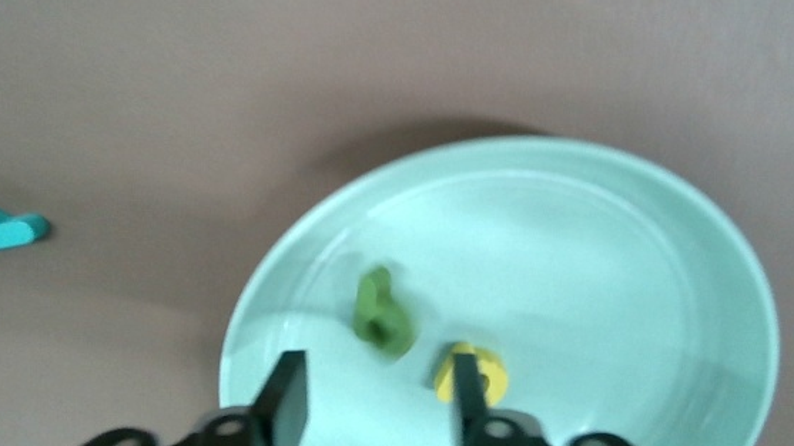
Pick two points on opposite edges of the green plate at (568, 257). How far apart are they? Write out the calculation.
Real span ≈ 18.7 cm
Edge pixels: (224, 348), (773, 306)
Apparent span = √((773 - 224)² + (348 - 306)²) = 551 px
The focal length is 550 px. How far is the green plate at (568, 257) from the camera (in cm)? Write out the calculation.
Depth = focal length × real span / apparent span = 550 × 18.7 / 551 = 18.7 cm
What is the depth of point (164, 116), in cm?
18.4
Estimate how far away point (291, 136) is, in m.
0.188
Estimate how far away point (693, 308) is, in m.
0.204
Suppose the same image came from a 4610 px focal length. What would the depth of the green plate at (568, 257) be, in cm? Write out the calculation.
Depth = focal length × real span / apparent span = 4610 × 18.7 / 551 = 156.5 cm
